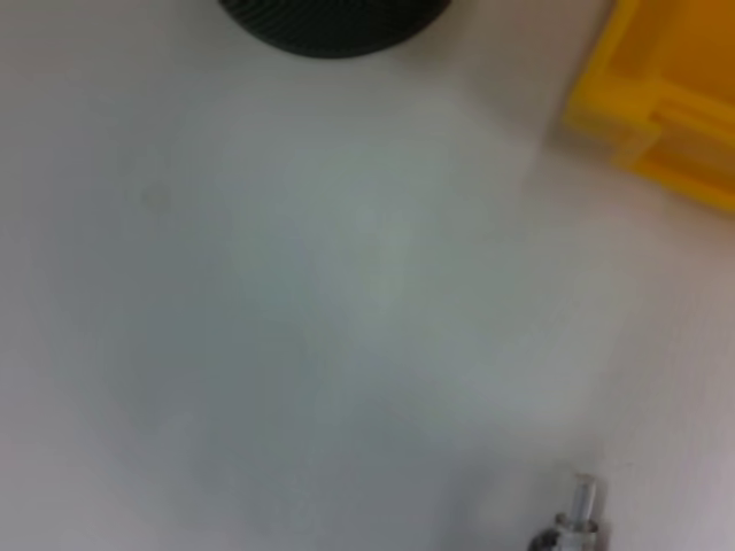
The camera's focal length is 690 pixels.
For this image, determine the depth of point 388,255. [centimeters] Looks like 19.0 centimeters.
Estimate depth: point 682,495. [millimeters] Somewhere near 184 millimeters.
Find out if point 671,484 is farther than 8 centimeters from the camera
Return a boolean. True
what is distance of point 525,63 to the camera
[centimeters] Looks like 18.8 centimeters.
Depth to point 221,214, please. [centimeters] The depth is 19.3 centimeters.
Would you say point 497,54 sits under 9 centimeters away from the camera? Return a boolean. False
